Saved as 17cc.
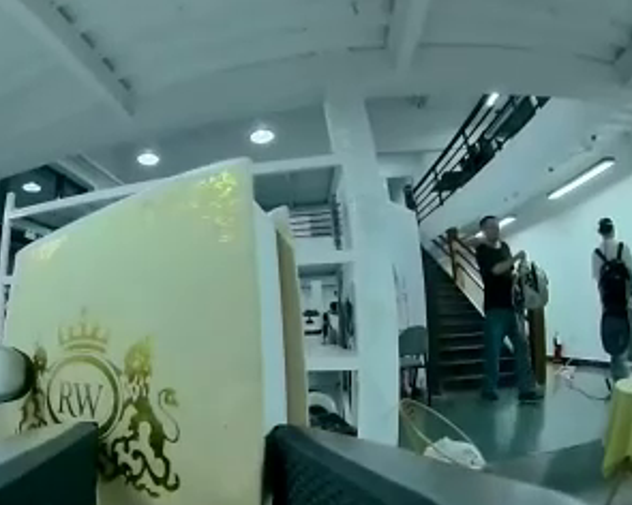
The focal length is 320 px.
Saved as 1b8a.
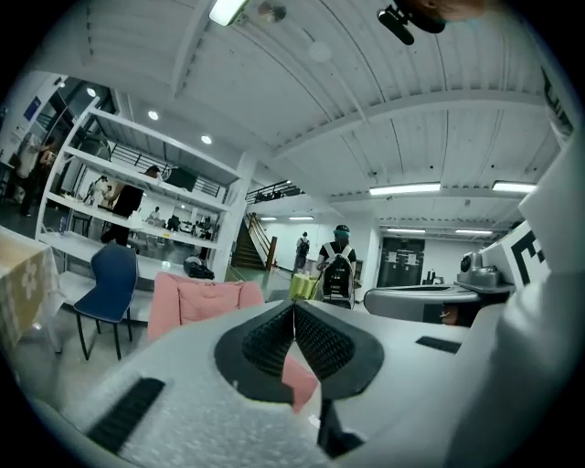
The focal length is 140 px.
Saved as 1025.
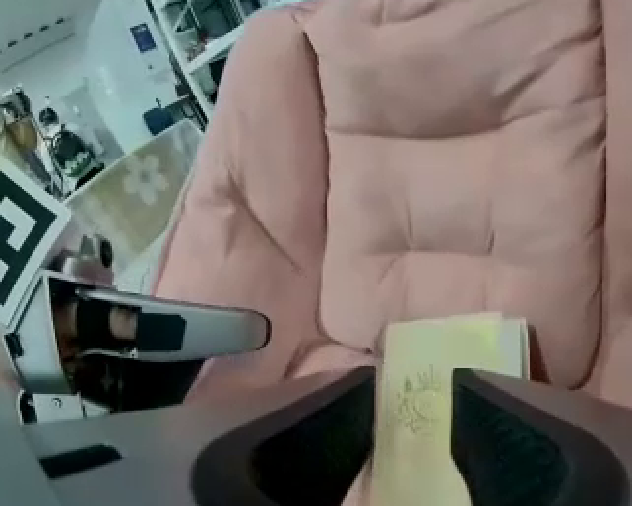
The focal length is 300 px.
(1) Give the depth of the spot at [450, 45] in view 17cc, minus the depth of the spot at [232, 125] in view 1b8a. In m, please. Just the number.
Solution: 0.34
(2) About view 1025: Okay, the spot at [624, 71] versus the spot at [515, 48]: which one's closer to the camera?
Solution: spot at [624, 71]
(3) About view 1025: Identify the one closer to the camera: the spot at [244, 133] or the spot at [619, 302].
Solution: spot at [619, 302]
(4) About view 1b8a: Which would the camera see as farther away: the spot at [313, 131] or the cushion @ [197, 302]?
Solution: spot at [313, 131]
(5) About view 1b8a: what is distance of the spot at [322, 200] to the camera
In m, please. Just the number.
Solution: 3.43
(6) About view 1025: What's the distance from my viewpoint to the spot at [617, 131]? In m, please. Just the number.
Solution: 0.15
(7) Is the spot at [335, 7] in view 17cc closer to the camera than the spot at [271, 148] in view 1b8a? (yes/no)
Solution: Yes
